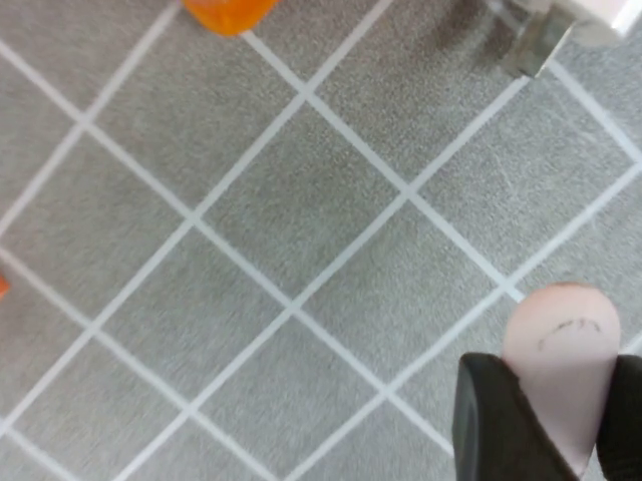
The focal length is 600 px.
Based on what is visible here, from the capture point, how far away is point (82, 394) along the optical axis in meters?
0.197

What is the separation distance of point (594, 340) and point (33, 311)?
0.159 meters

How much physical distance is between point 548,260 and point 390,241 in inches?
1.77

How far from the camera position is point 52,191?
17.8 centimetres

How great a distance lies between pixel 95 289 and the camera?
0.611ft

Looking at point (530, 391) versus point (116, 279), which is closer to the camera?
point (530, 391)

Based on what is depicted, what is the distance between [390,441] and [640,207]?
10.2 centimetres

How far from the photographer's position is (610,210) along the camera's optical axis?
6.68 inches

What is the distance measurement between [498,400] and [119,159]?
0.418 ft

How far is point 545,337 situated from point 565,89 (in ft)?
0.274

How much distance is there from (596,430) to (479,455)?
4.6 cm

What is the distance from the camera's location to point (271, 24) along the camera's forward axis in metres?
0.162

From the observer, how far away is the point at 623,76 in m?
0.160

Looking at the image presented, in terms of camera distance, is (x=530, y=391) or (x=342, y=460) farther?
(x=342, y=460)

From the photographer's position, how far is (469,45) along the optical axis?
0.159 m

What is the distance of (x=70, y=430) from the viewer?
20.1cm

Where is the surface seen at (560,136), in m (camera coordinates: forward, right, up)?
(0.165, 0.066, 0.030)

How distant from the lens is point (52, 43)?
0.167m

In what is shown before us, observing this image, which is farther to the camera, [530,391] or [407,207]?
[407,207]

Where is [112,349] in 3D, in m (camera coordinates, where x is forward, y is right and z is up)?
(0.192, -0.064, -0.032)

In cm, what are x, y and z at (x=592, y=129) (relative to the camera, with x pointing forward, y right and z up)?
(16.4, 7.4, 3.2)
